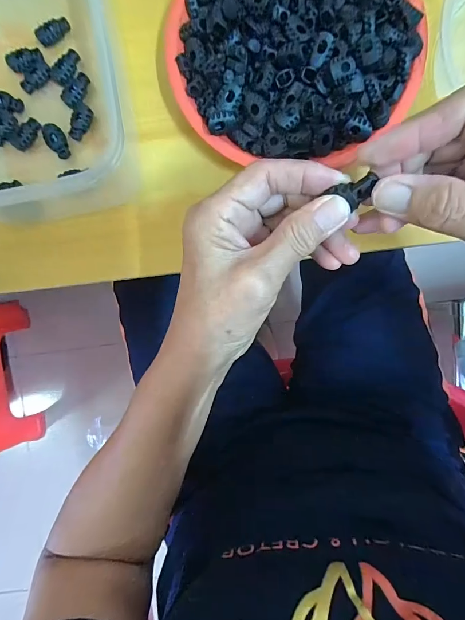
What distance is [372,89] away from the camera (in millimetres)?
244

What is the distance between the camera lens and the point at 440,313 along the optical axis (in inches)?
24.77

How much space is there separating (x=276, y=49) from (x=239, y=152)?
7.8cm

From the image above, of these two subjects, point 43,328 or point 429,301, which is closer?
point 429,301

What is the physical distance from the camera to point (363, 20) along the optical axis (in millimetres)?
244

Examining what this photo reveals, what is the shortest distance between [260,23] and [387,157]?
0.172 m

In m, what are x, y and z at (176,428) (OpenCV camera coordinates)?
(-0.038, 0.082, 0.228)

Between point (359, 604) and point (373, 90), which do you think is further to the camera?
point (373, 90)

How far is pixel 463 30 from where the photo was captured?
272 millimetres

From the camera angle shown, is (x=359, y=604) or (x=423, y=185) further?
(x=359, y=604)

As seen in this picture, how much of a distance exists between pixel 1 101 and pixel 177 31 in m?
0.158

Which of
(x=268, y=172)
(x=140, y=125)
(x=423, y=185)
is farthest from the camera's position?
(x=140, y=125)

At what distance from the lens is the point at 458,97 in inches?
5.51

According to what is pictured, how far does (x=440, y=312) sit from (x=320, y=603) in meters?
0.584

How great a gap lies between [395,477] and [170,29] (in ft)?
1.498

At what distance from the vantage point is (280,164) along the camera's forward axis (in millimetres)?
171

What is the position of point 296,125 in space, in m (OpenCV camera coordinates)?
(0.048, -0.139, 0.251)

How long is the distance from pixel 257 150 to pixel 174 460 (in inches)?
9.65

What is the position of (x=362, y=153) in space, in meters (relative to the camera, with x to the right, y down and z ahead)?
(0.063, -0.076, 0.160)

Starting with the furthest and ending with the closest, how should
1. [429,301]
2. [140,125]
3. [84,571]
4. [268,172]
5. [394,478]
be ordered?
[429,301] > [394,478] > [140,125] > [84,571] > [268,172]

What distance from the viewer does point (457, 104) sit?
0.462 feet

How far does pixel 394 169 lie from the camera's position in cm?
17.3

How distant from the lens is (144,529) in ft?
0.814
